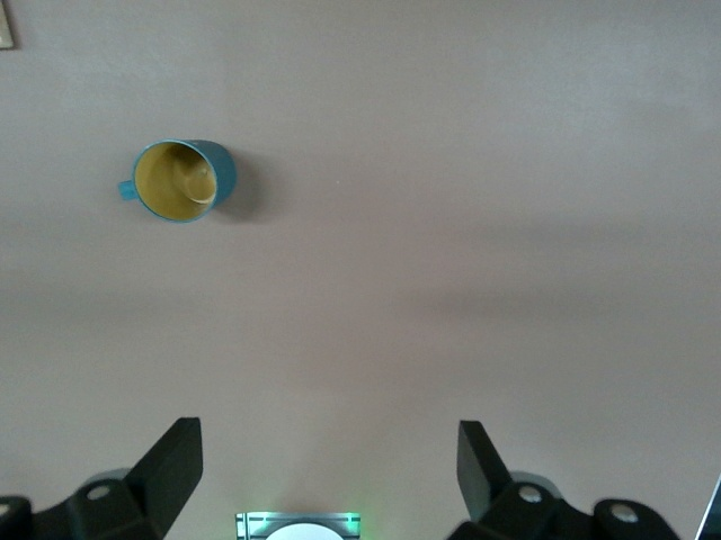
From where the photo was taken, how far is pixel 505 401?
63.8cm

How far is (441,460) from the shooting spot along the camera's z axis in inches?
26.33

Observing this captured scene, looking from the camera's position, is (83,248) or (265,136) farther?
(83,248)

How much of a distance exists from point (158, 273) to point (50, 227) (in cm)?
13.6

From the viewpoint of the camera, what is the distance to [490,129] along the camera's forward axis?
511mm

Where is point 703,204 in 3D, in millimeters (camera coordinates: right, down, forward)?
(435, -87, 552)

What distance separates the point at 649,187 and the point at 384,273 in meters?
0.350

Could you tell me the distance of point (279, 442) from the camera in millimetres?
645

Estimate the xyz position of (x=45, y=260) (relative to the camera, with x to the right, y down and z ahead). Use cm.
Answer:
(-39.8, -1.4, 54.0)

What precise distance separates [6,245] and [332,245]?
0.402 metres

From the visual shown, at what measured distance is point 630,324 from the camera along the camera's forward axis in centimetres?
60.5

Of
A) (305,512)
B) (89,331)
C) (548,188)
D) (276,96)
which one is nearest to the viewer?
(276,96)

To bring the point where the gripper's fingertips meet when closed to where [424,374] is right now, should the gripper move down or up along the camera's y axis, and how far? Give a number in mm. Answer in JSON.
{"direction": "down", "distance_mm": 85}

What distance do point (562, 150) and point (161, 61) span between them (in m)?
0.472

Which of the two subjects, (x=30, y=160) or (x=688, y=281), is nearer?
(x=30, y=160)

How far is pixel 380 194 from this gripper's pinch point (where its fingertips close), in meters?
0.400

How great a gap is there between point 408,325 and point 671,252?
14.27 inches

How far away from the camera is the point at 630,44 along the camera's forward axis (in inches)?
19.18

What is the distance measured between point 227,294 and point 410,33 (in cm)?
38.1

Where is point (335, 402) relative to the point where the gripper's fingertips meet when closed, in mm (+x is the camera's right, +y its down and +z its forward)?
(-30, 128, 462)

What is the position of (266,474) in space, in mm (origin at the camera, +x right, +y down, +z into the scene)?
(-148, 310, 663)

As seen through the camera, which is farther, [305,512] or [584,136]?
[305,512]

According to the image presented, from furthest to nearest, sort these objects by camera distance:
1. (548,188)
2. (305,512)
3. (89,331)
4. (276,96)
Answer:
(305,512) → (89,331) → (548,188) → (276,96)

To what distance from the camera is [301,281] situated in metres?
0.564

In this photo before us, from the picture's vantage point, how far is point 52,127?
0.491m

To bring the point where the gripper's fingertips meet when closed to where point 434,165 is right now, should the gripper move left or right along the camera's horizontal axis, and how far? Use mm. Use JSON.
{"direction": "right", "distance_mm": 96}

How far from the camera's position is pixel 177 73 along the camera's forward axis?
18.84 inches
